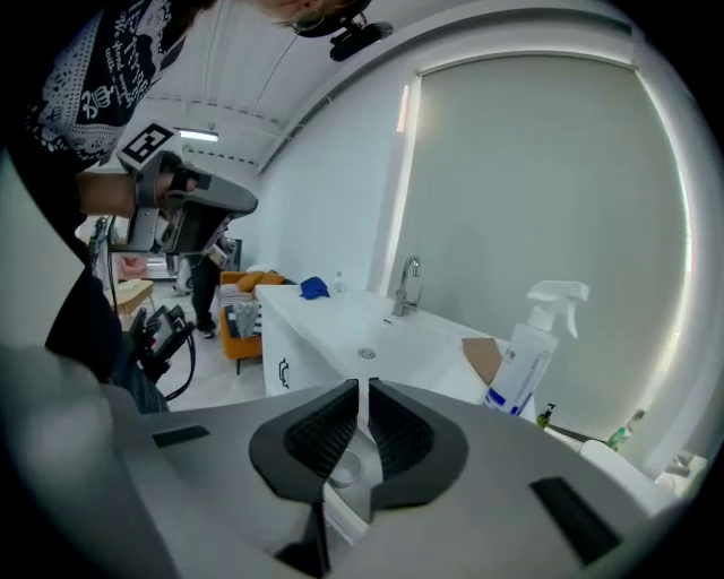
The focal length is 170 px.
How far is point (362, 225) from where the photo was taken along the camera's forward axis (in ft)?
3.069

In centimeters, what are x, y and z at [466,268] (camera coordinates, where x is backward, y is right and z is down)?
(-71.2, 49.0, -11.6)

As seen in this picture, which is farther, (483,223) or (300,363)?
(483,223)

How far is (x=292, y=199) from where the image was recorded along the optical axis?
1678 mm

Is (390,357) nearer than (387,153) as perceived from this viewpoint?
Yes

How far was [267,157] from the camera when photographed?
2.482m

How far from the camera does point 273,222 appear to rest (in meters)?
2.146

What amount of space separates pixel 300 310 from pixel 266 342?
12.90 inches

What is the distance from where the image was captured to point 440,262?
0.799 metres

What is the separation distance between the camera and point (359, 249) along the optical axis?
3.135 ft

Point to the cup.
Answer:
[342,467]

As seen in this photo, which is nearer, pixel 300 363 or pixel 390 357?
pixel 390 357

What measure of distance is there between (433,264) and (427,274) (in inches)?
2.53

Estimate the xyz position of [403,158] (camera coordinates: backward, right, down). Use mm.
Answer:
(-847, 252, -807)

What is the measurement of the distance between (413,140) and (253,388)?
6.571 feet

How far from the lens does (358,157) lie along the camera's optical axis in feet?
3.115

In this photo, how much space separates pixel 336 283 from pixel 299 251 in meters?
0.814

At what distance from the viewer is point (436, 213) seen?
0.800m
